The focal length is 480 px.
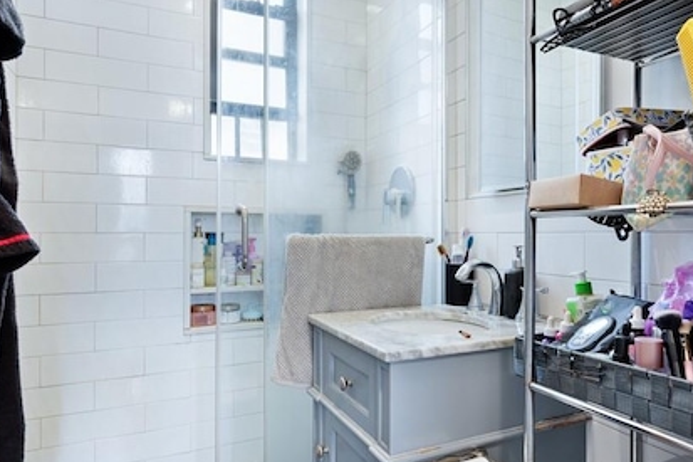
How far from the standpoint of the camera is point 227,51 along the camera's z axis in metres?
1.61

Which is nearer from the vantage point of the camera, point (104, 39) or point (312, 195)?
point (312, 195)

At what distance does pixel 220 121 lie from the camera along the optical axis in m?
1.62

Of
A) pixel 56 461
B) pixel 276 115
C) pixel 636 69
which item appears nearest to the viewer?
pixel 636 69

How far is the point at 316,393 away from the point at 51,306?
1235mm

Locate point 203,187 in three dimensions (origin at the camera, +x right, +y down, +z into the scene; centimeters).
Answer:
(-62, -19, 225)

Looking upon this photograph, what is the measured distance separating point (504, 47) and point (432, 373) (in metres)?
1.10

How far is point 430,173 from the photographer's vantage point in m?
1.78

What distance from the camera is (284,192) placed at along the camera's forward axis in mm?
1594

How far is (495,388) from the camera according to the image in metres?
1.10

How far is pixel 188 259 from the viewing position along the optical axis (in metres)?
2.22

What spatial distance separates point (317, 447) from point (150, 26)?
183 centimetres

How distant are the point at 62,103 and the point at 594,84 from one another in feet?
6.42

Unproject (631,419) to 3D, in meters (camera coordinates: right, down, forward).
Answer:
(0.42, 0.28, 0.66)

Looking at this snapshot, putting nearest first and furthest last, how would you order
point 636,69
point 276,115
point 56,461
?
point 636,69, point 276,115, point 56,461

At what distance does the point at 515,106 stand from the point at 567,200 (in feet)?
2.90

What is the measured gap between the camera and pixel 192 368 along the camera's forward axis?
2230 millimetres

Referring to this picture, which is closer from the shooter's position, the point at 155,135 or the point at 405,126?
the point at 405,126

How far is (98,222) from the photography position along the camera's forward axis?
210 centimetres

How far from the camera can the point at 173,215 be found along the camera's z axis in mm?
2199

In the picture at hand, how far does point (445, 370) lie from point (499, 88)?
3.20 feet

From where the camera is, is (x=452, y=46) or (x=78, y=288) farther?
(x=78, y=288)

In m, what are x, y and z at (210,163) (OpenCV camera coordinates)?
(-0.59, -0.30, 2.26)
